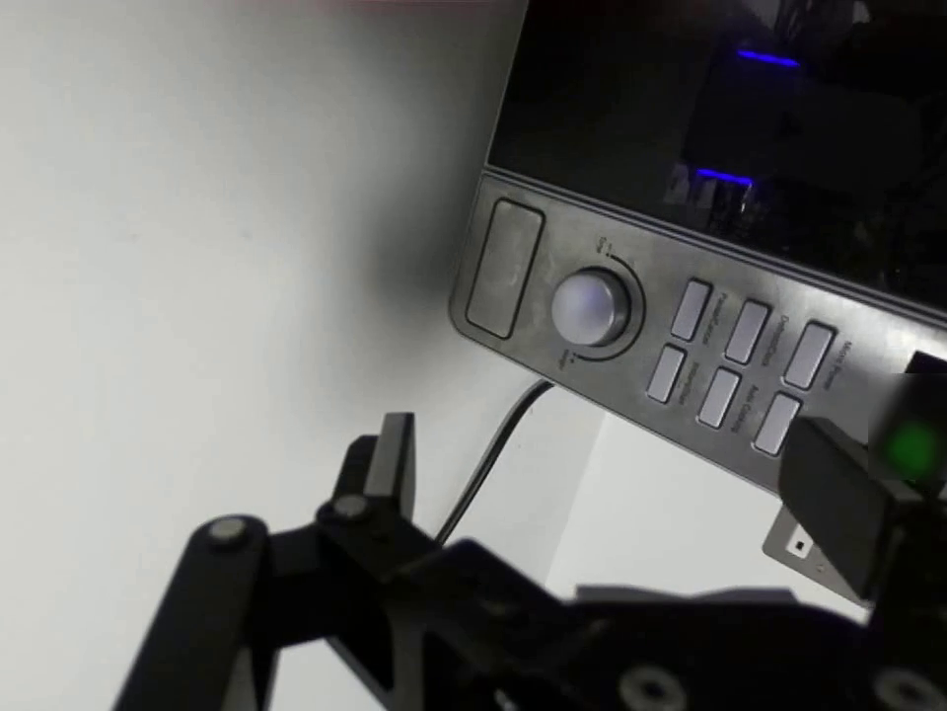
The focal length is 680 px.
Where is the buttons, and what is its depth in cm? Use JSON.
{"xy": [746, 332], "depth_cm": 24.3}
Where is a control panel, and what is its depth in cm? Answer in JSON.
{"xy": [730, 281], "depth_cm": 24.5}
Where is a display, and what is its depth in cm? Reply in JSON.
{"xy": [942, 405], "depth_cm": 21.2}
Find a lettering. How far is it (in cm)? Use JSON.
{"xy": [837, 363], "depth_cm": 22.8}
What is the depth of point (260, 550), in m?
0.104
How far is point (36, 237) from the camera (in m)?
0.185
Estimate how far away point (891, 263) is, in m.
0.215
